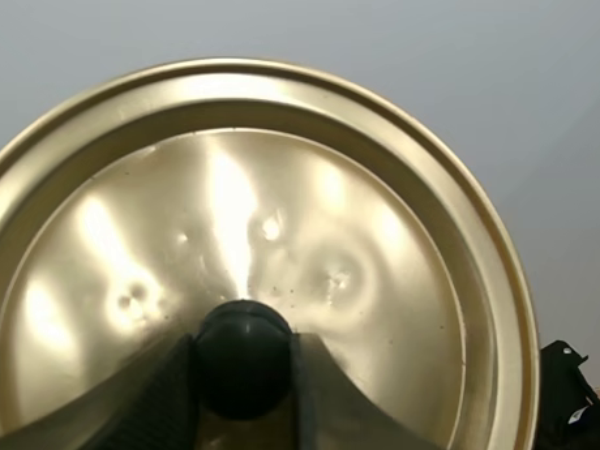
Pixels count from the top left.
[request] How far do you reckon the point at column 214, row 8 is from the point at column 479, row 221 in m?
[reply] 0.321 m.
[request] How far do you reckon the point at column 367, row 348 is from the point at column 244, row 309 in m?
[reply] 0.041 m.
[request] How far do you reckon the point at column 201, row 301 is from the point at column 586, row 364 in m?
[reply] 0.657 m.
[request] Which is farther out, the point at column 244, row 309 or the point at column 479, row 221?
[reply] The point at column 479, row 221.
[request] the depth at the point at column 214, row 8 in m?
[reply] 0.396 m.
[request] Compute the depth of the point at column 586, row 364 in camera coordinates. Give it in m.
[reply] 0.644 m.
